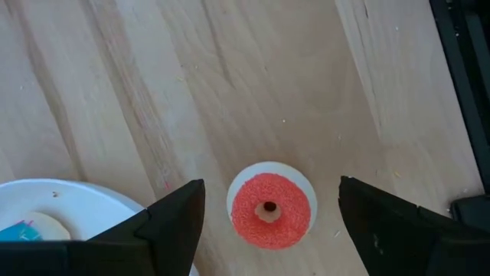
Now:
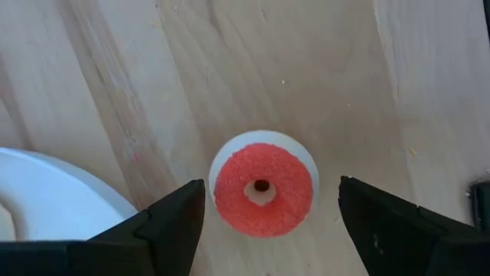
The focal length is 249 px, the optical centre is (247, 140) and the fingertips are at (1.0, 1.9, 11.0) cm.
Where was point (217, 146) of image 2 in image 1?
[231, 176]
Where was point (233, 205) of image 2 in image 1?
[246, 223]
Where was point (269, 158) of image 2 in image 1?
[273, 184]
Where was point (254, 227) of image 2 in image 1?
[264, 240]
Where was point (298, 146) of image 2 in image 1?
[298, 174]
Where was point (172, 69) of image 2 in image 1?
[194, 113]
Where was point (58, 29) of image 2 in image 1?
[106, 85]
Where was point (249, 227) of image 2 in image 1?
[260, 240]
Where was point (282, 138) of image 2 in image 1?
[284, 168]
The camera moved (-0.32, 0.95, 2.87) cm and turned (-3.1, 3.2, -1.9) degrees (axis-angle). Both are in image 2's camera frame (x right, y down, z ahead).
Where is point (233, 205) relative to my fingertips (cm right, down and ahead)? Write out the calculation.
Match in image 1: (246, 223)
Lens distortion: small
Corrected for the turn = (246, 223) rotated by (3.1, -3.2, 1.9) degrees = (230, 208)
Shift in x = 230 - 233 = -3 px, too small to triangulate
Depth ~ 11.1 cm
Right of the camera = (x - centre x) * depth / focal length = (233 - 247) * 11.1 / 249 = -0.6 cm
Down from the camera = (y - centre y) * depth / focal length = (205 - 140) * 11.1 / 249 = 2.9 cm
Offset = (right, down, depth) - fingertips = (-0.6, 2.9, 11.1) - (1.0, 1.9, 11.0) = (-1.6, 1.0, 0.1) cm
Between the fingers? yes
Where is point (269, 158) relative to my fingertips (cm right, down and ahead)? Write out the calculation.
Match in image 1: (273, 184)
Lens distortion: small
Corrected for the turn = (273, 184) rotated by (3.1, -3.2, 1.9) degrees = (258, 171)
Shift in y = 171 - 158 = 13 px
Pixels from centre = 171 - 140 = 31 px
Depth = (focal length * move down - pixels from centre * move ahead) / shift = (249 * 0.95 - 31 * 2.87) / 13 = (236.55 - 88.97) / 13 = 147.58 / 13 = 11.4 cm
Right of the camera = (x - centre x) * depth / focal length = (269 - 247) * 11.4 / 249 = 1.0 cm
Down from the camera = (y - centre y) * depth / focal length = (158 - 140) * 11.4 / 249 = 0.8 cm
Offset = (right, down, depth) - fingertips = (1.0, 0.8, 11.4) - (1.0, 1.9, 11.0) = (0.0, -1.1, 0.4) cm
Between the fingers? maybe
